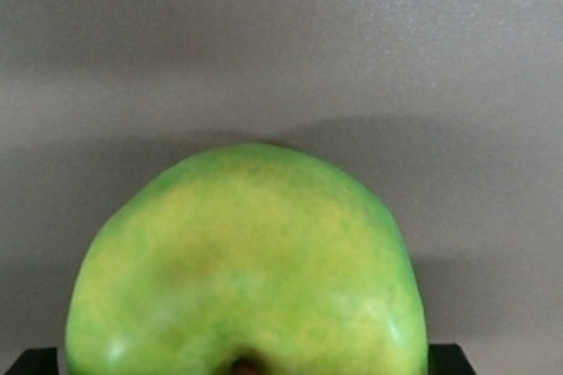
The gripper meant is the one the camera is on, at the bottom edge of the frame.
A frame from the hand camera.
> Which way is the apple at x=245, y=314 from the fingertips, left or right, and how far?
Right by 0.3 centimetres.
